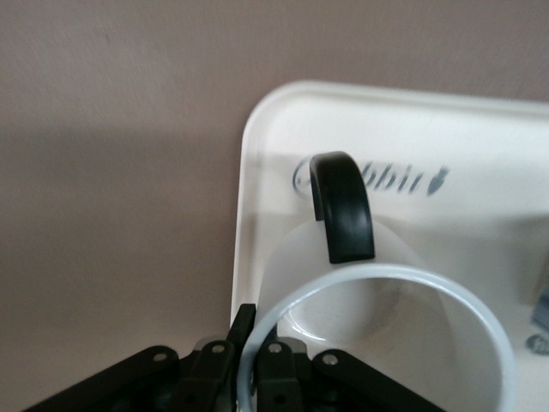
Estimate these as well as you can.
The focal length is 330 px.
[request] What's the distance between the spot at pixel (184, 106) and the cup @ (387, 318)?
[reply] 17.1 centimetres
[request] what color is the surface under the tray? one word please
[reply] brown
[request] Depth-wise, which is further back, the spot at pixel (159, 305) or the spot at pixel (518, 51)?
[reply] The spot at pixel (159, 305)
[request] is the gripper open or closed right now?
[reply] mostly closed, around the mug's rim
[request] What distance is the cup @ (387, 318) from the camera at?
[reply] 19.5 centimetres
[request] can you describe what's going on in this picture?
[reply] a black gripper has its fingers on either side of the rim of a white mug with a black handle. the mug is over a white tray with rounded corners and some dark lettering on it. the tray sits on a plain brownish surface.
